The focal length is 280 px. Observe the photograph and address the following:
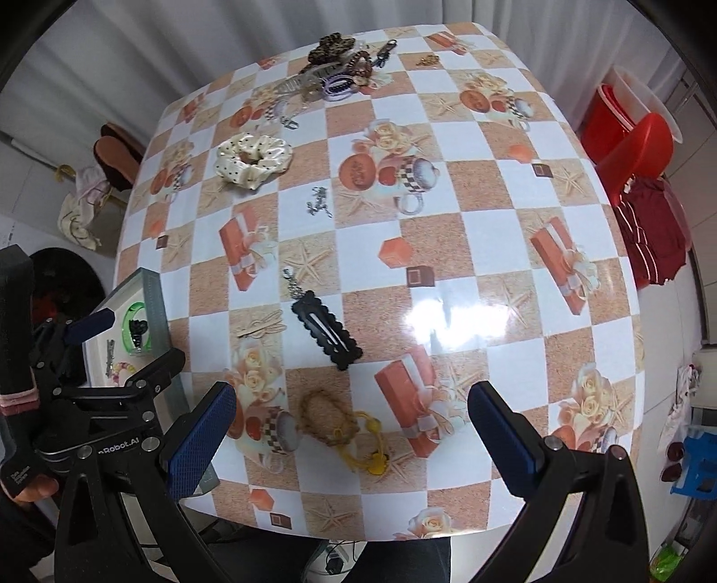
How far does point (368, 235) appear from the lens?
26.7 cm

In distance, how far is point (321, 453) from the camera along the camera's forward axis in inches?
9.50

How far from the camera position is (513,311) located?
0.228 metres

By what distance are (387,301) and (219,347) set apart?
0.621ft

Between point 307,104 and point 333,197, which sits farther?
point 307,104

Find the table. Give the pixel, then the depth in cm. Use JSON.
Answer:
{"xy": [453, 251], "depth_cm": 24.8}

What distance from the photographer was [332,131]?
0.982 ft

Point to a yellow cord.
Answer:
(370,451)

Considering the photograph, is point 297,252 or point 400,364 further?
point 297,252

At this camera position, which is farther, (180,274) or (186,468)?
(180,274)

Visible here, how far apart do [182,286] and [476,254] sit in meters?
0.342

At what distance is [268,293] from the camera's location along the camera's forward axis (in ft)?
0.914

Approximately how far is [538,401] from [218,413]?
0.863 feet

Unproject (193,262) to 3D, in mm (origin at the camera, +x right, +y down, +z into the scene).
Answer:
(-201, -56, 308)

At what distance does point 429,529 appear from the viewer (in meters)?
0.204

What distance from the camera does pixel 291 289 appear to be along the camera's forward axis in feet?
0.896

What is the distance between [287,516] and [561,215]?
0.451 metres

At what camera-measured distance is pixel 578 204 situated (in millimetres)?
220

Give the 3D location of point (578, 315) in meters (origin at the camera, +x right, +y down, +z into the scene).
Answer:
(0.231, 0.009, 0.210)
